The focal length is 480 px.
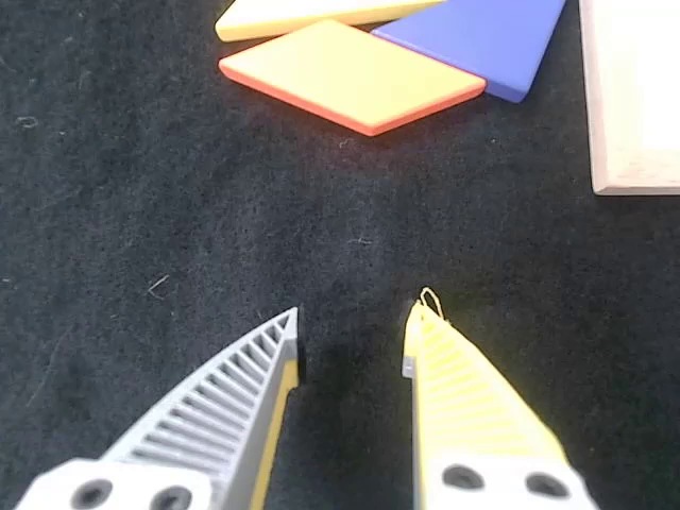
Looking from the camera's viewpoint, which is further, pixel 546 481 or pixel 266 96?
pixel 266 96

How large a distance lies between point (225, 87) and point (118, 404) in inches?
3.77

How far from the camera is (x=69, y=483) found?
0.069 meters

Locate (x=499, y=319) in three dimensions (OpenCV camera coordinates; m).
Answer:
(0.046, 0.019, 0.131)

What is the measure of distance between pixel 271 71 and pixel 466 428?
105 mm

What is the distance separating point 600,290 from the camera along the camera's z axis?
0.429 feet

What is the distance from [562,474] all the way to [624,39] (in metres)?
0.121

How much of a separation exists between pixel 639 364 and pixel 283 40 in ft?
0.431

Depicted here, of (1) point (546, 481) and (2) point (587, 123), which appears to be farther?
(2) point (587, 123)

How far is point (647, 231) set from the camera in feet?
0.432

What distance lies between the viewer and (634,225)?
13.2 centimetres

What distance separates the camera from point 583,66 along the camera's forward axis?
0.453ft

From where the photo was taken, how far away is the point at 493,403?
8.9 centimetres

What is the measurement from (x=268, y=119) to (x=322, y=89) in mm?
19

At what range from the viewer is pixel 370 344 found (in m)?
0.133

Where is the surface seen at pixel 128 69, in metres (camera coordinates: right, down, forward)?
(-0.061, -0.054, 0.147)

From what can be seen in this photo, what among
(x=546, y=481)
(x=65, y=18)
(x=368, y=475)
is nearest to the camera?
(x=546, y=481)

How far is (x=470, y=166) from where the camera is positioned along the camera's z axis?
5.38 inches

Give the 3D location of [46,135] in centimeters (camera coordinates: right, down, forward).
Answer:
(-8.5, -3.4, 14.6)

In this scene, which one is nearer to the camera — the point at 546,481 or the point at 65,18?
the point at 546,481

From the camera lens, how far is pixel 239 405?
9.1 centimetres

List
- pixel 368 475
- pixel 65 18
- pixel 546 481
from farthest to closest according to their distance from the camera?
pixel 65 18
pixel 368 475
pixel 546 481

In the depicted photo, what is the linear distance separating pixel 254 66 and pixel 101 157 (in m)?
0.053
